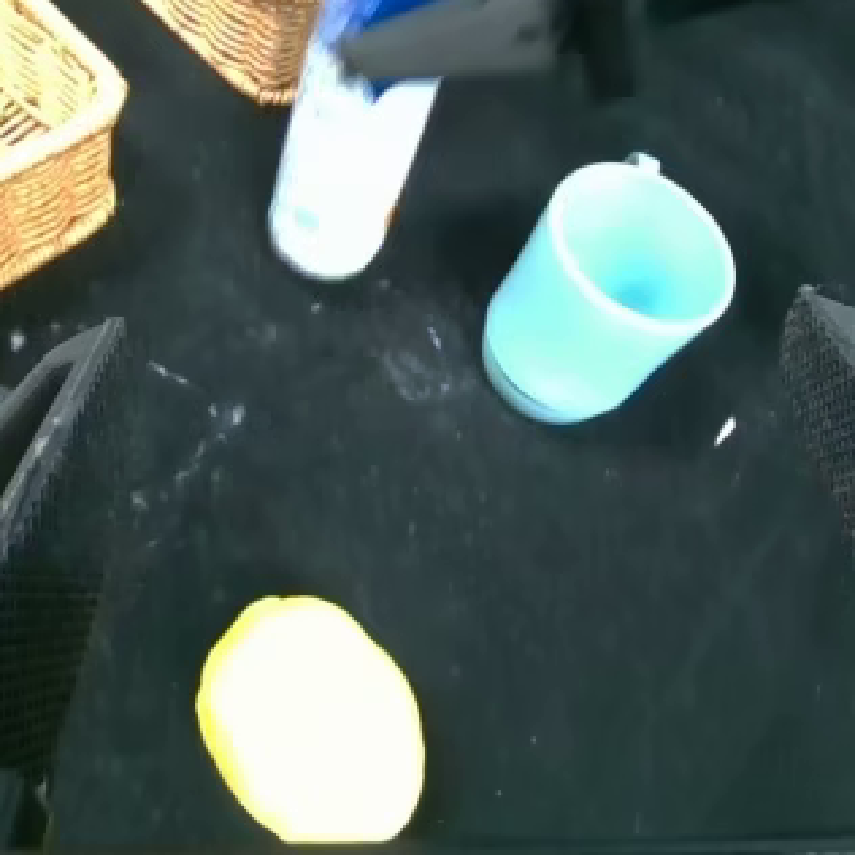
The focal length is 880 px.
The estimated width of the light blue cup is 7 cm.
The actual length of the light blue cup is close to 11 cm.
distance from the yellow lemon located at (307, 707) to the light blue cup located at (564, 298) is roughly 17 cm
